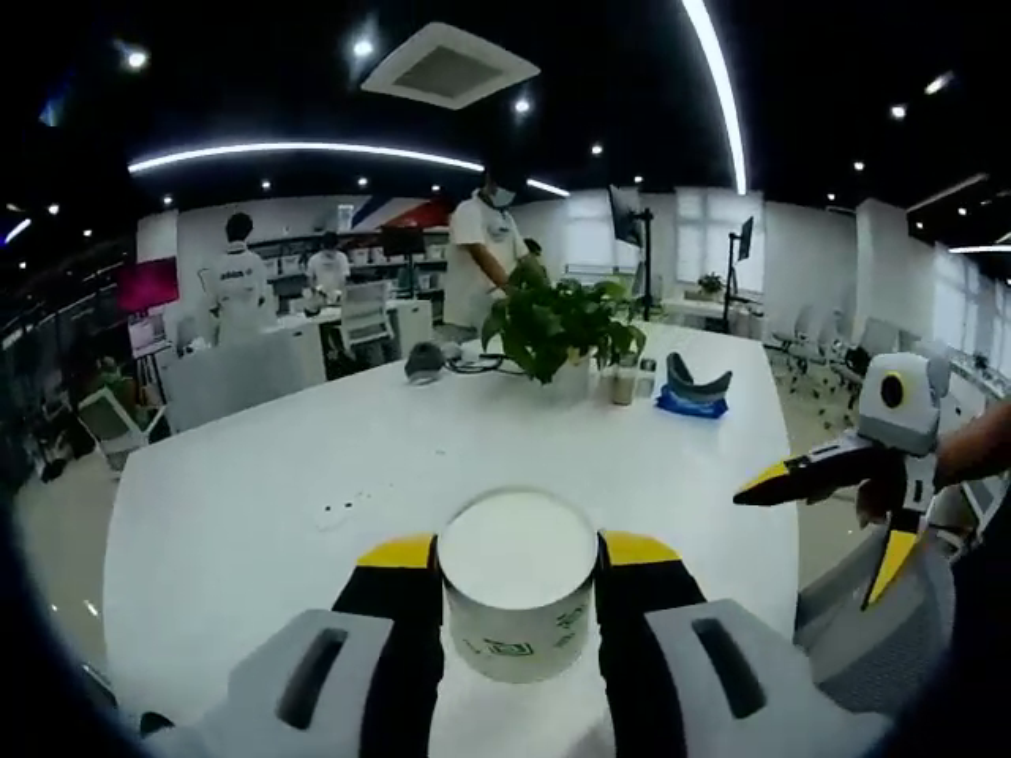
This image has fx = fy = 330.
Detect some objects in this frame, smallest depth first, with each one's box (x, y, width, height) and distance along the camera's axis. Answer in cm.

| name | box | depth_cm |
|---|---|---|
| green potted plant | [482, 265, 164, 119] | 68.8 |
| dark gray curved object | [667, 352, 66, 51] | 70.6 |
| blue plastic packet | [656, 385, 72, 33] | 73.2 |
| small glass jar | [611, 354, 27, 52] | 77.1 |
| small glass jar | [637, 358, 20, 40] | 80.4 |
| gray round object | [404, 343, 41, 41] | 93.1 |
| black monitor | [608, 185, 35, 63] | 191.2 |
| black monitor | [738, 216, 16, 45] | 209.5 |
| gray office chair | [340, 281, 53, 73] | 274.5 |
| green potted plant | [698, 272, 25, 26] | 361.3 |
| black monitor | [381, 227, 44, 30] | 368.4 |

